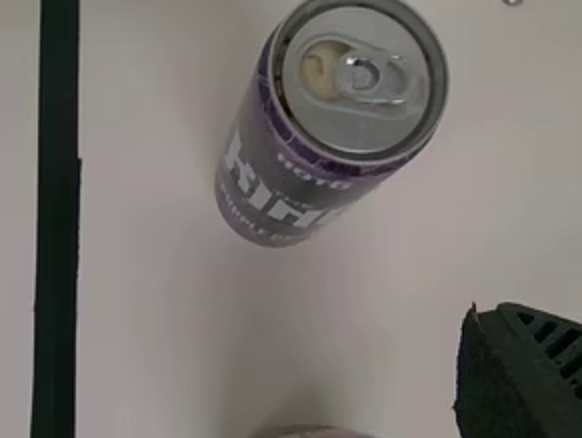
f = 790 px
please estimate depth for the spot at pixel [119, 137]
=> 37.1 centimetres
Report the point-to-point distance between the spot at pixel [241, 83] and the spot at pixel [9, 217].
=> 12.7 centimetres
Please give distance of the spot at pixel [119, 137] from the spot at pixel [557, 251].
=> 22.3 centimetres
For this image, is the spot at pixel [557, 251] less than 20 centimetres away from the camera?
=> Nope
